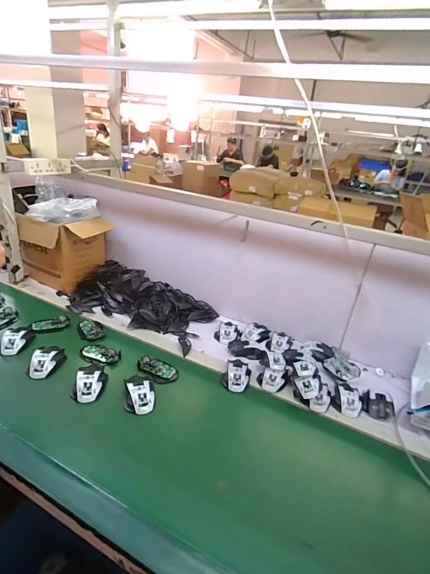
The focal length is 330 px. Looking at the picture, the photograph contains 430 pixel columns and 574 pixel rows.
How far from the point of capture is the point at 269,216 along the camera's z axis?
1038 mm

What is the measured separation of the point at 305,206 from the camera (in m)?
1.71

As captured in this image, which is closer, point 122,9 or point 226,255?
point 226,255

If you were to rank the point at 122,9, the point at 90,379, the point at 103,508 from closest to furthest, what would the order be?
the point at 103,508, the point at 90,379, the point at 122,9

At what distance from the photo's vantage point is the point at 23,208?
46.32 inches

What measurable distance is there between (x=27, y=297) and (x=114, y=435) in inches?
31.07

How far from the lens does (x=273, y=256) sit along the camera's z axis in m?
1.10

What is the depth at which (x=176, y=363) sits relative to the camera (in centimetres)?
92.7

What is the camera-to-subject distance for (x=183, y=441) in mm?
715

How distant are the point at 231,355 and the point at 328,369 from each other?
0.955 feet

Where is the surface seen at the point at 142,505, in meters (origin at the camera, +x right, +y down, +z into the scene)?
(-0.126, 0.383, 0.577)

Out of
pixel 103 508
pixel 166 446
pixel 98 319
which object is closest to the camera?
pixel 103 508

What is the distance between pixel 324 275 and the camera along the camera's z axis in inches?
40.70

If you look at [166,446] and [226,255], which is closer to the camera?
[166,446]

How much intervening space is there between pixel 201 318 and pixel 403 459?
0.69 m

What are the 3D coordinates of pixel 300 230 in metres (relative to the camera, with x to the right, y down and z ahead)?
(0.256, -0.170, 0.995)

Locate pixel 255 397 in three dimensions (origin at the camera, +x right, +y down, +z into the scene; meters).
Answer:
(0.105, 0.286, 0.851)

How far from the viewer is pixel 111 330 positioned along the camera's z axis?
1.02m

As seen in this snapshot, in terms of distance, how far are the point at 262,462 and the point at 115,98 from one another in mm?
1495

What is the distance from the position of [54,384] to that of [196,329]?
0.46 m

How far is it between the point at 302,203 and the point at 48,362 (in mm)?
1407

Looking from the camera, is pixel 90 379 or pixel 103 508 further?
pixel 90 379

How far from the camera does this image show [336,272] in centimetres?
100.4
